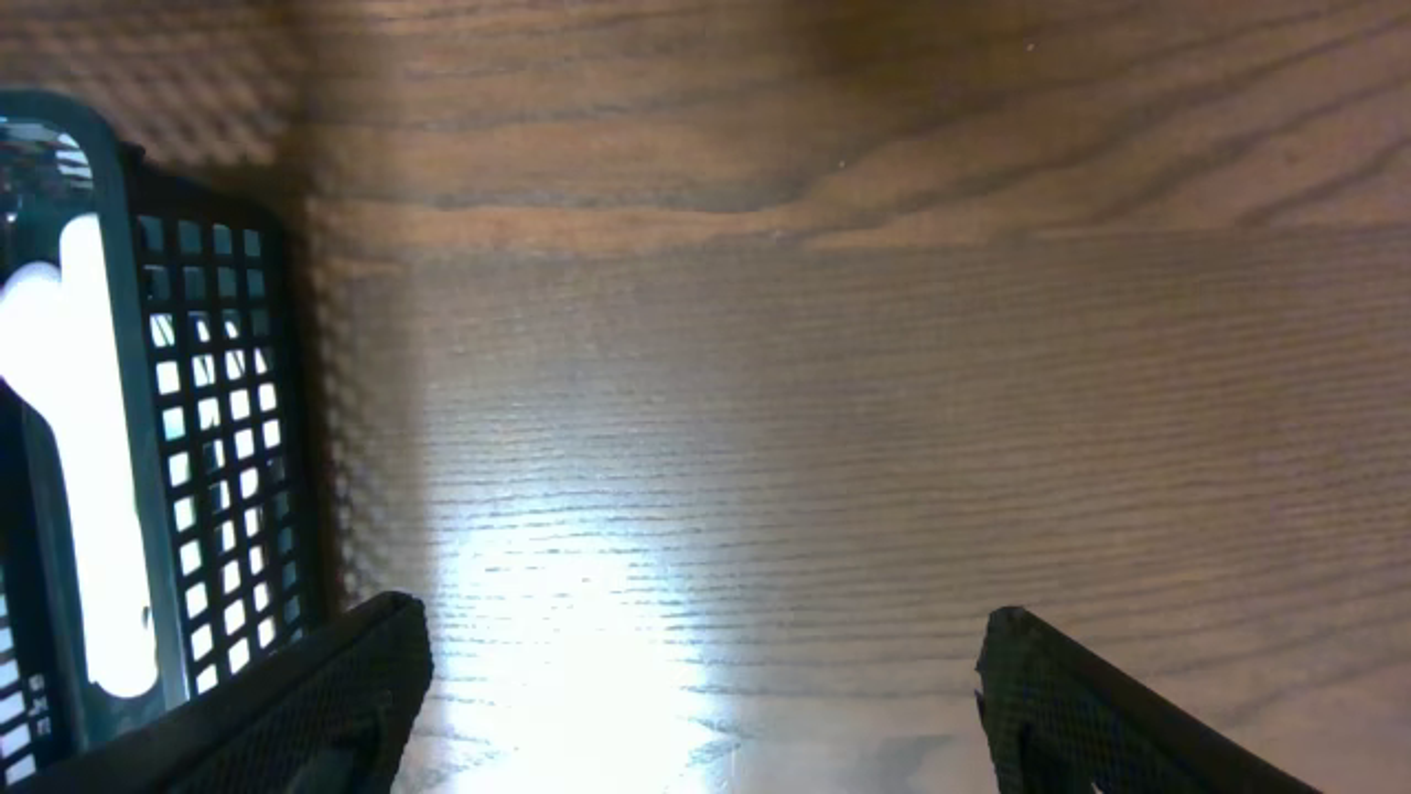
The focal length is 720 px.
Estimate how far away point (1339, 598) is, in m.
0.249
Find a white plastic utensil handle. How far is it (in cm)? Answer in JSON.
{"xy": [56, 309], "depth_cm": 24.0}
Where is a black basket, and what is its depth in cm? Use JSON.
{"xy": [192, 243], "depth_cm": 19.1}
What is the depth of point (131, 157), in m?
0.167
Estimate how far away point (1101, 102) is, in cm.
22.8
